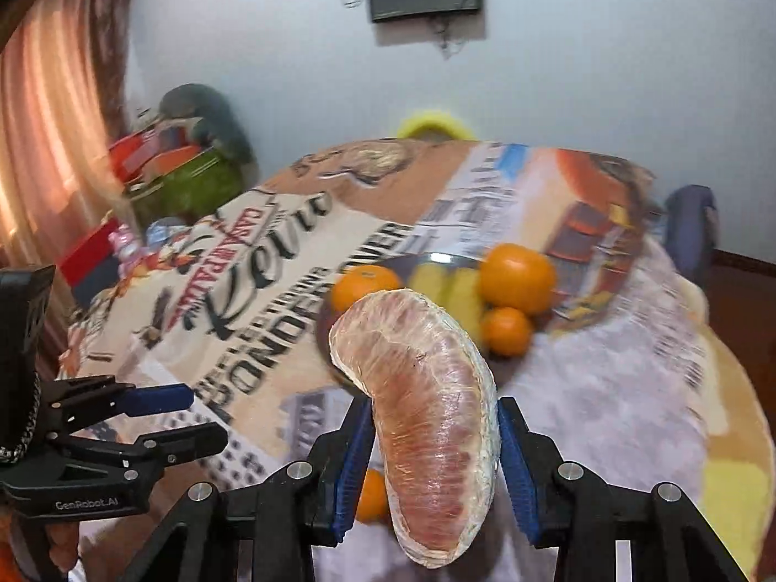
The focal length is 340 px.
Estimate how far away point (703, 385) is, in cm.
22.7
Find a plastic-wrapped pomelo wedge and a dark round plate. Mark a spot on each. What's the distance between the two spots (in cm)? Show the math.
Plastic-wrapped pomelo wedge: at (430, 387), depth ≈ 10.7 cm
Dark round plate: at (402, 265), depth ≈ 35.2 cm
Offset in the image plane ≈ 8.6 cm
Depth offset = 35.2 − 10.7 = 24.5 cm
Distance = √(offset in the image plane² + depth offset²) = √(8.6² + 24.5²) = 26.0 cm
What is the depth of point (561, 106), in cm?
99.8
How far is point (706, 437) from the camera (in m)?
0.193
